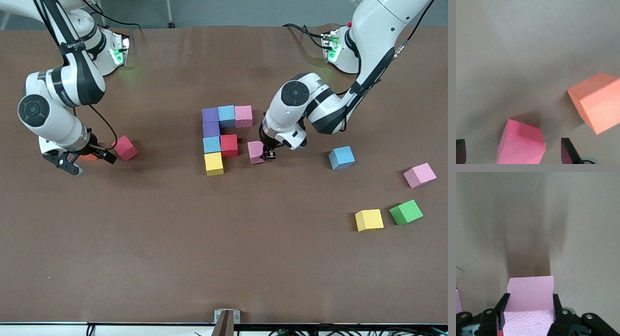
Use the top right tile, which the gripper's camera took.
To line the gripper up with the orange cube at (x=601, y=103), it needs to move one hundred eighteen millimetres to the right.
To line the gripper up with the loose red block at (x=519, y=154), it needs to move five millimetres to the right.
Looking down the gripper's axis, the fingertips are behind the loose red block at (x=519, y=154) by sixty-seven millimetres.
To be level with the orange cube at (x=601, y=103), the gripper must still advance sixty-one millimetres.
On the wrist cam picture, the loose red block at (x=519, y=154) is away from where the fingers aim, vertically, by fifty-five millimetres down.
